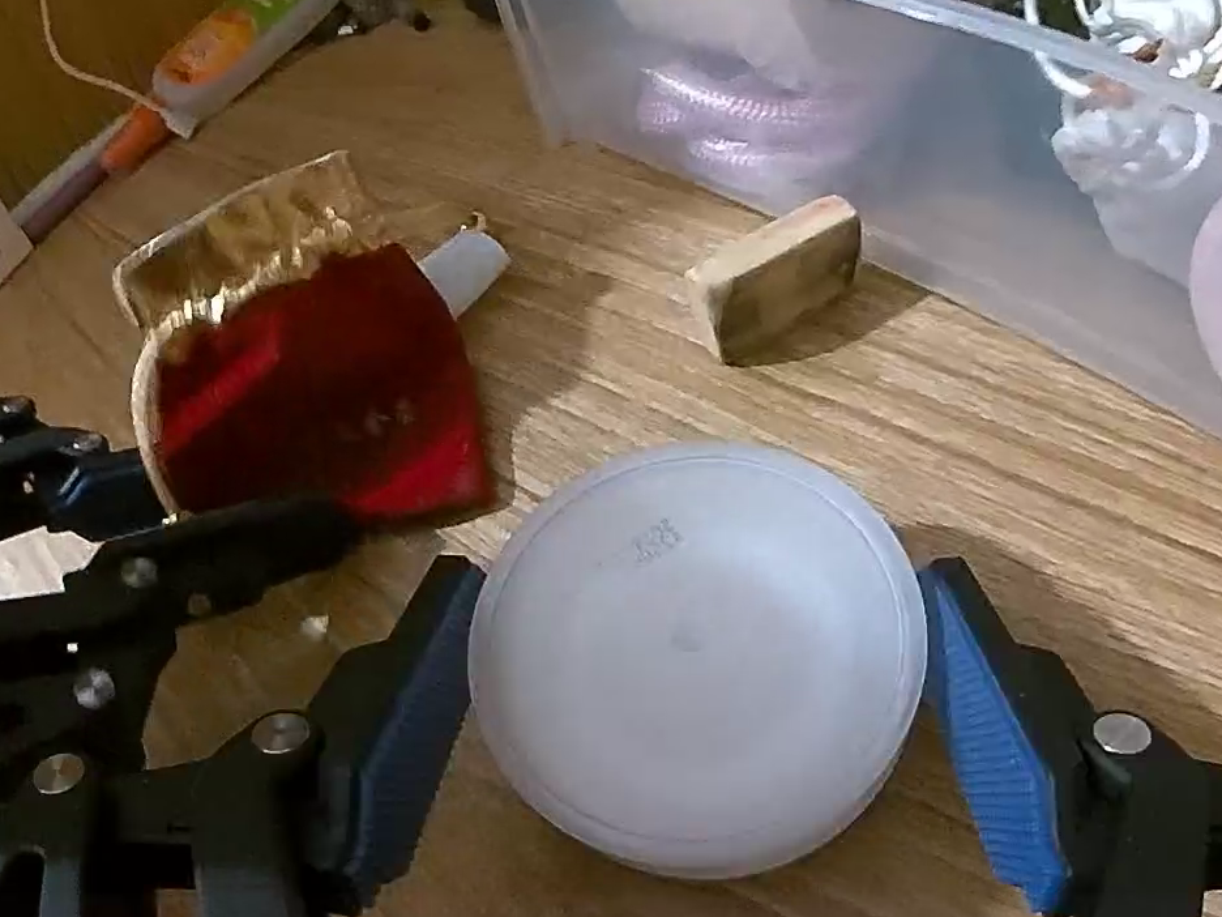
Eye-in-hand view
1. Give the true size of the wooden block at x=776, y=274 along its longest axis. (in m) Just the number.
0.042
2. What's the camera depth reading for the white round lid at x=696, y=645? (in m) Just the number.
0.102
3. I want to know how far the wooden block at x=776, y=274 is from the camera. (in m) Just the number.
0.168
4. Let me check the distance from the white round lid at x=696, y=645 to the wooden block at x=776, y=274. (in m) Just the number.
0.089
